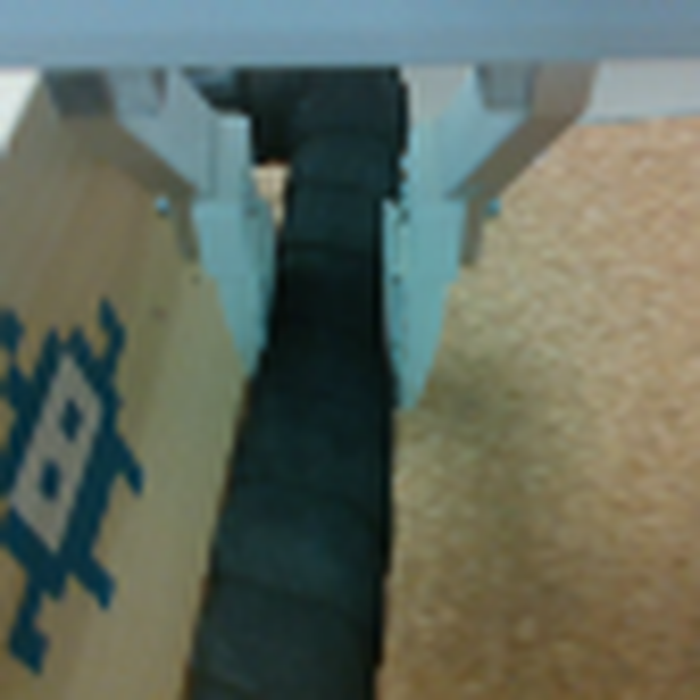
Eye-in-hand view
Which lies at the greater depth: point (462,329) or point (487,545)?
point (462,329)
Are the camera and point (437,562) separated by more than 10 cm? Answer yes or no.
yes
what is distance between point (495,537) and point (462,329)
8.8 cm
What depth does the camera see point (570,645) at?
27.0 cm
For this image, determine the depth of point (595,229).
36.6 cm
